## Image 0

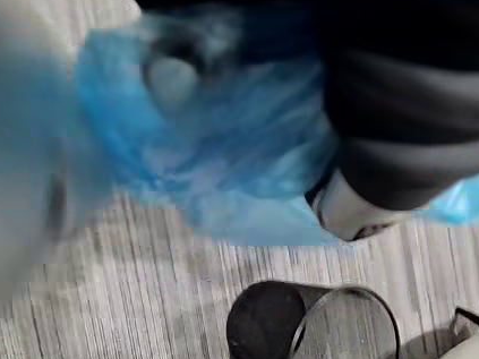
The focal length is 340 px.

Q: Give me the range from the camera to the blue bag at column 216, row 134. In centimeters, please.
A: 10.0
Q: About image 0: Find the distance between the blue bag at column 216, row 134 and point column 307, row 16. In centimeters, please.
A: 4.1
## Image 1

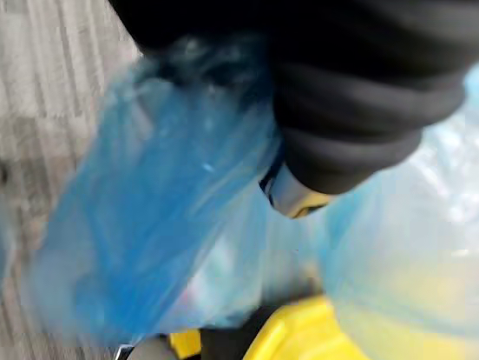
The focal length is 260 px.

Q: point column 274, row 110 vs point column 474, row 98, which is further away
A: point column 474, row 98
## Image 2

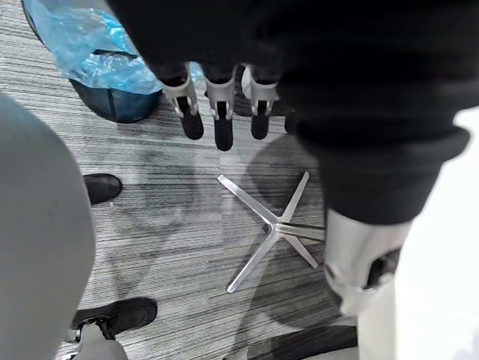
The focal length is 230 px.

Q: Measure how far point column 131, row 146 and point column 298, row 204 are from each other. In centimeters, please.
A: 53.6
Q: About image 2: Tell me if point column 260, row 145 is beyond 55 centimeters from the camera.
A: Yes
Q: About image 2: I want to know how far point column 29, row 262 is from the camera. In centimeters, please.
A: 11.1
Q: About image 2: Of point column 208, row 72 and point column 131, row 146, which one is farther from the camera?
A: point column 131, row 146
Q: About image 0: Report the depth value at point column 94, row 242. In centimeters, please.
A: 59.3
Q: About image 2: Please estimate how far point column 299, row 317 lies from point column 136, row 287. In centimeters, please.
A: 52.6
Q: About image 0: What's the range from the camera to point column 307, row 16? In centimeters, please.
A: 7.1
